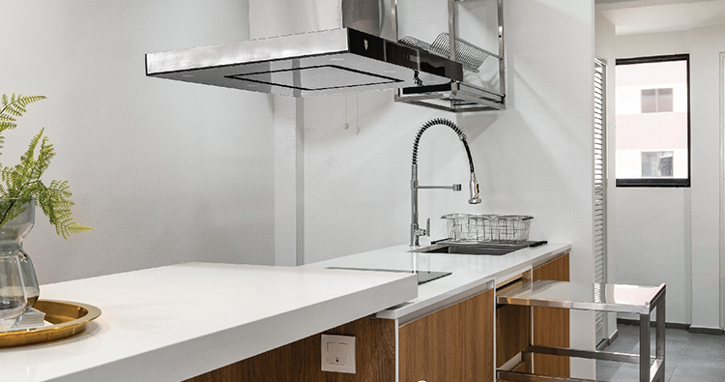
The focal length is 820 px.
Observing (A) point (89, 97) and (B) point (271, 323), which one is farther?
(A) point (89, 97)

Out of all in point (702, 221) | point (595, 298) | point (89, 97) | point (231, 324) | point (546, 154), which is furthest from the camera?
point (702, 221)

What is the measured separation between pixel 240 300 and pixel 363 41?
3.44ft

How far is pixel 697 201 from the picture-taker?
702 cm

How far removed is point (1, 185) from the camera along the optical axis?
4.52 ft

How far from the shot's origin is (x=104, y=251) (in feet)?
11.5

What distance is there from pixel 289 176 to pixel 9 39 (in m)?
2.07

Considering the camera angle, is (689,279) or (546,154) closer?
(546,154)

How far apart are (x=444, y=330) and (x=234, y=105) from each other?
8.20 ft

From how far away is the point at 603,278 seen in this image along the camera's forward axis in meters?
6.20

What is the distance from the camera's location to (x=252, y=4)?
2.83 metres

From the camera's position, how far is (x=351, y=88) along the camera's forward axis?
10.7 feet

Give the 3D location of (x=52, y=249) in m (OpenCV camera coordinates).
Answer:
(-1.25, 0.23, 3.18)

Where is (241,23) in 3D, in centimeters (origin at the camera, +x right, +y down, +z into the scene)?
(-69, -95, 463)

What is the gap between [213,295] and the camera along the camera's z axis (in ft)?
5.70

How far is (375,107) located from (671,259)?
3.60 meters

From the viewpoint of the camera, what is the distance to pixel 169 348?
1.19m

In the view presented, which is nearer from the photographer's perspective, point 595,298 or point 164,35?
point 595,298

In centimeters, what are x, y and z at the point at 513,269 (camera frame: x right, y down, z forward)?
(54, 28, 305)

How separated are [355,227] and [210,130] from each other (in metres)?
1.02

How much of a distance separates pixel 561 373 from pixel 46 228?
233cm

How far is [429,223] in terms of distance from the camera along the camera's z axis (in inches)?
177

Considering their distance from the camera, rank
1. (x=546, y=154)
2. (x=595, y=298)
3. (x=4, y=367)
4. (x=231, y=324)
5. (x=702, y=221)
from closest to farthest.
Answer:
(x=4, y=367) < (x=231, y=324) < (x=595, y=298) < (x=546, y=154) < (x=702, y=221)
